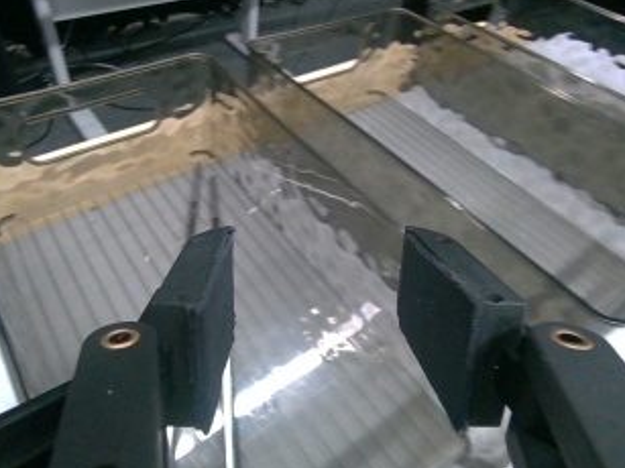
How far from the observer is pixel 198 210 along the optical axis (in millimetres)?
282

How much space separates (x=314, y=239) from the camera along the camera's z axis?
253 mm

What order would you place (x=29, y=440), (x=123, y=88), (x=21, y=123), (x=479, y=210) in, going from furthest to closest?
(x=479, y=210), (x=123, y=88), (x=21, y=123), (x=29, y=440)

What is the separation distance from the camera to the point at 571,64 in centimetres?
46.0

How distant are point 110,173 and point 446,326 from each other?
260 millimetres

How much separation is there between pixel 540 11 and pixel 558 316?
0.397 m

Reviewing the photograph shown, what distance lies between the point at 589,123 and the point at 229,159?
234mm

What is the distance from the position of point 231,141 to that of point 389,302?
148 mm

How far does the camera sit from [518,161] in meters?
0.341

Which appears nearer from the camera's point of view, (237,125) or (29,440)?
(29,440)

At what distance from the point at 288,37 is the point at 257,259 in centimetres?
16.1

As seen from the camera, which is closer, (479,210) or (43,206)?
(43,206)

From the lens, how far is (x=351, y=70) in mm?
375

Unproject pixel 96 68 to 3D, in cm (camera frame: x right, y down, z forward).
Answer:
(-79.8, -61.3, 156.9)

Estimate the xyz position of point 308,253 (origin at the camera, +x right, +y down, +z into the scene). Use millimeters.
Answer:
(-3, 12, 265)

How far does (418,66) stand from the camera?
38.0 cm

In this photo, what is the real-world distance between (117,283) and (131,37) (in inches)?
71.89

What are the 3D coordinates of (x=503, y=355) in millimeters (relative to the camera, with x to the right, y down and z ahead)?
(31, 20, 74)

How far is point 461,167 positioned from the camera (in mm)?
355

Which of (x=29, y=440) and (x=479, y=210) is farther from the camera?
(x=479, y=210)

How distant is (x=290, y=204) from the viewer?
0.258 meters

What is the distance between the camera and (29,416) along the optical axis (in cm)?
5.9

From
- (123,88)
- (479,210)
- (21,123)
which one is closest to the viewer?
(21,123)
